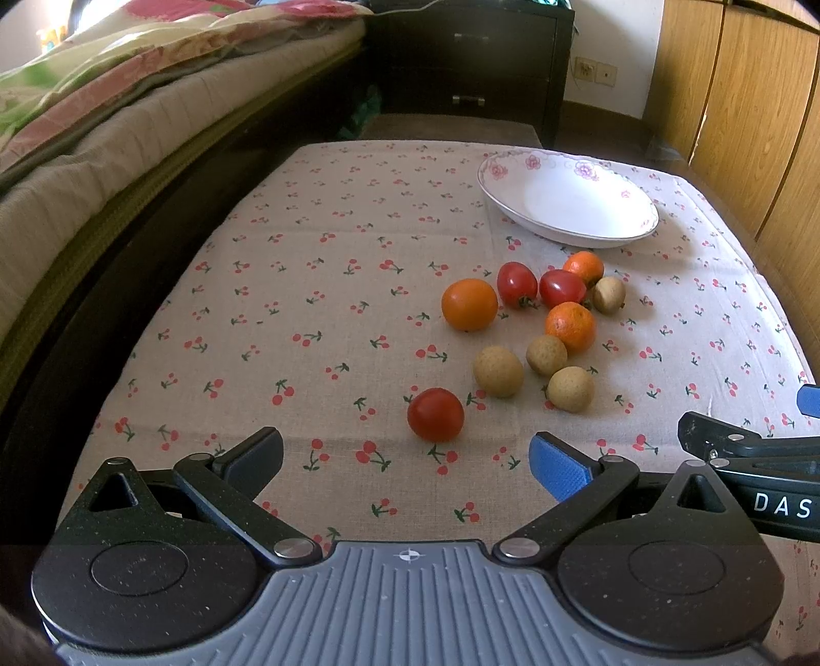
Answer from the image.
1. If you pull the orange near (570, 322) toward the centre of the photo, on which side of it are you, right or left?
Left
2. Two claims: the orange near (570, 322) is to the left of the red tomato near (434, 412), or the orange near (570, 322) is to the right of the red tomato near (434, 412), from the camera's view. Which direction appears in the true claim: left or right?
Right
